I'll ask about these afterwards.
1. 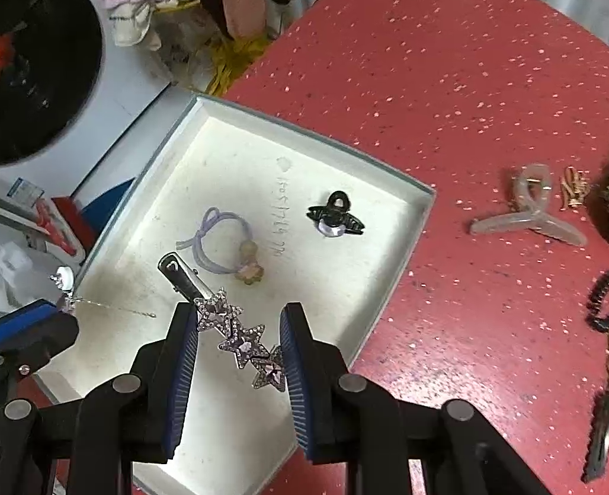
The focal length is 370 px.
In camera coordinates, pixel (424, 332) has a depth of 25.0cm.
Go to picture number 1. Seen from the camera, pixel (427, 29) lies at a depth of 31.2cm.
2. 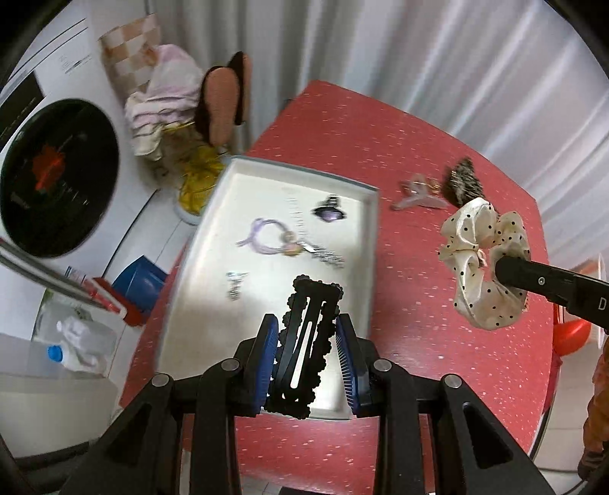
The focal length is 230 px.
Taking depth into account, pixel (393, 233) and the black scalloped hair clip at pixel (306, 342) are 25.5cm apart.
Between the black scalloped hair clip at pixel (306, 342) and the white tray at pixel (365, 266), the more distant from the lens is the white tray.
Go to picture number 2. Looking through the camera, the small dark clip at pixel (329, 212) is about 29.4cm away.
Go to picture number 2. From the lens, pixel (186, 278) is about 24.4cm away.
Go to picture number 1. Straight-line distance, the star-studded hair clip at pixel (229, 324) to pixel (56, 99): 88.1cm.
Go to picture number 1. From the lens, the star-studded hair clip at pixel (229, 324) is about 12.2cm away.
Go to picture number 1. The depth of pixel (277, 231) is 27.5cm.
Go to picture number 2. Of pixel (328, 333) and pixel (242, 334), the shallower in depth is pixel (328, 333).
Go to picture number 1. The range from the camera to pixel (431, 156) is 28.0cm.
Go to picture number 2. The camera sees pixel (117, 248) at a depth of 76.4cm.
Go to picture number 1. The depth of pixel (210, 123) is 30.7cm.
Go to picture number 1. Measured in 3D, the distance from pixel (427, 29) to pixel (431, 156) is 15.1cm.
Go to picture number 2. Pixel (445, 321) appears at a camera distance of 28.1cm.
